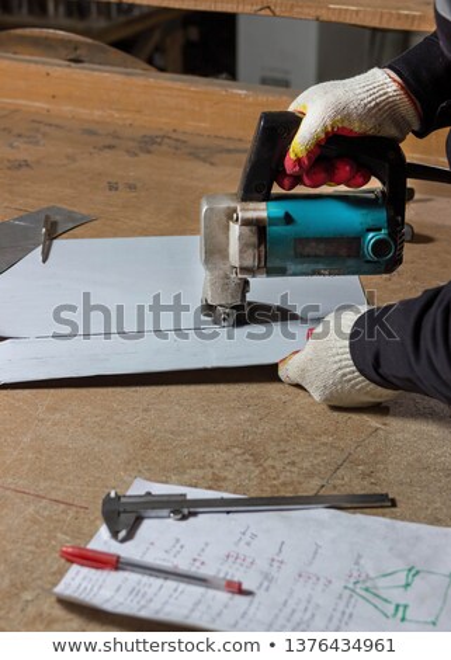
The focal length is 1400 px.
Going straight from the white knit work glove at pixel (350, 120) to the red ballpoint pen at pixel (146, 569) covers 0.49m.
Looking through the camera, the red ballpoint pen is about 1.07m away.
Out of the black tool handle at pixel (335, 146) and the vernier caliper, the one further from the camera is the black tool handle.
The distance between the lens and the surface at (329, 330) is 1.28m.
